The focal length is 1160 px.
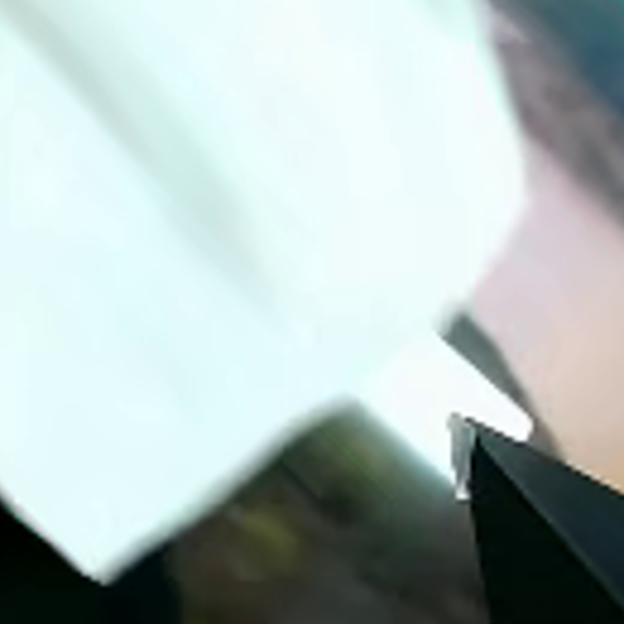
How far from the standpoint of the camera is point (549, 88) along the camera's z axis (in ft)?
1.37

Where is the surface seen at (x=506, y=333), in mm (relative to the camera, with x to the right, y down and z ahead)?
(69, 8, 418)

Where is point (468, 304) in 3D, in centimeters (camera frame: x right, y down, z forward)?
(5.4, -0.3, 40.9)

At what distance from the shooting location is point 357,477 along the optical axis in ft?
1.30

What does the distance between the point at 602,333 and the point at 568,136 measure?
0.241ft

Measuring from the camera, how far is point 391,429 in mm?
400

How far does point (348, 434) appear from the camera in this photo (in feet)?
1.29

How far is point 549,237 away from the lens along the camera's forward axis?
423 millimetres

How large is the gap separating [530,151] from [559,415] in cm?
9.7

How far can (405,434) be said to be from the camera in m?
0.40

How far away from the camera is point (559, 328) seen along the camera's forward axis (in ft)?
1.40

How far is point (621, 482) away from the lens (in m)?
0.45

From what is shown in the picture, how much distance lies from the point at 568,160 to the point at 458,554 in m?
0.15

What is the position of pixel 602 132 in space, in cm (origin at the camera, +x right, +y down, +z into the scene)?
(10.5, -6.6, 42.8)

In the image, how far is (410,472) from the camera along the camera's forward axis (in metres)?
0.41
